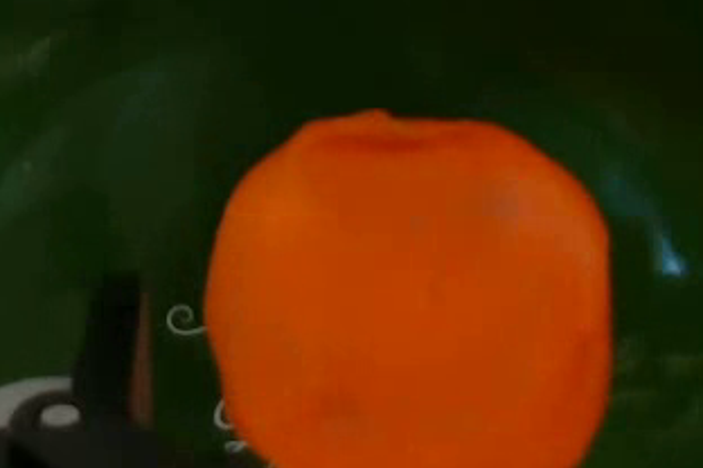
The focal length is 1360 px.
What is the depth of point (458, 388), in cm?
19.9
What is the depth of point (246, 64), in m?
0.253
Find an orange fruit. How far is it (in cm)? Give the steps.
Pixel: (411, 309)
Edges: (203, 313), (611, 313)
Size in the image = 611 - 203 = 408 px
Physical size: about 6.1 cm
Distance = focal length * physical size / size in the image = 1360 * 6.1 / 408 = 20.3 cm
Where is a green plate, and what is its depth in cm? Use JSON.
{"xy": [14, 95], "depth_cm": 25.4}
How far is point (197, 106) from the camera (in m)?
0.254
